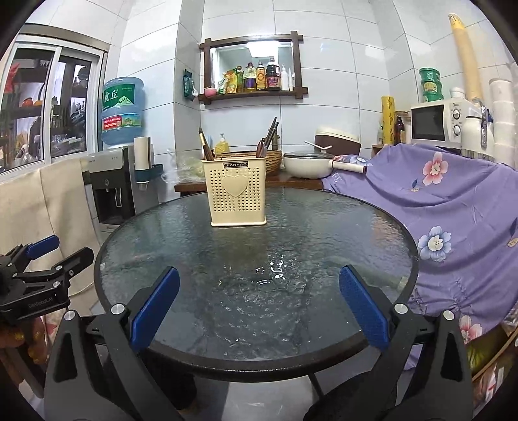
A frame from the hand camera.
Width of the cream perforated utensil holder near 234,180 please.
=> 13.1cm
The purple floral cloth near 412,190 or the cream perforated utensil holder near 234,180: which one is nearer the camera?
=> The cream perforated utensil holder
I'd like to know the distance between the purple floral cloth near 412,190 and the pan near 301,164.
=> 56.2cm
